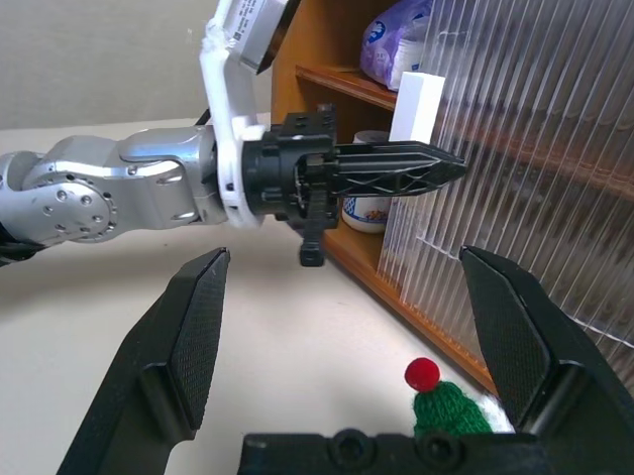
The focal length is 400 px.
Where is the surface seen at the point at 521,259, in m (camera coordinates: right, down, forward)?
(0.116, 0.013, 0.225)

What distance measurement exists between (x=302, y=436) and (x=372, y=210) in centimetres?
31.6

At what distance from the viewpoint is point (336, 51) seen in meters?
0.373

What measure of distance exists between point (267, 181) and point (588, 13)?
160mm

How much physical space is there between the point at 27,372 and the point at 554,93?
34.3 cm

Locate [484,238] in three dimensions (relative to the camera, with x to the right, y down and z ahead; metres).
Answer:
(0.099, 0.001, 0.237)

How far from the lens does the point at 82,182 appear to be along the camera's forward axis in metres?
0.204

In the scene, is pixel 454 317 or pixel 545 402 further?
pixel 454 317

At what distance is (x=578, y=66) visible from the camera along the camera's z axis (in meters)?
0.177

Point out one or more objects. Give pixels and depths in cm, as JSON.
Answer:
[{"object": "toy", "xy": [440, 405], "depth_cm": 15.4}]

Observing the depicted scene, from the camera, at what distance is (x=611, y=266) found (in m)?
0.190

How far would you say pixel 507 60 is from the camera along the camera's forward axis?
19.9 cm

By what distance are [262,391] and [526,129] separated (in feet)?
0.712

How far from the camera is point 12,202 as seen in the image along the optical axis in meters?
0.207

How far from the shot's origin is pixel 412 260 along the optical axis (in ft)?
0.950

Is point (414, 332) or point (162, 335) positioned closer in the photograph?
point (162, 335)

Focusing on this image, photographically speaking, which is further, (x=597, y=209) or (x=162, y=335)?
(x=597, y=209)

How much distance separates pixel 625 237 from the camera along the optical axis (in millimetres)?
182
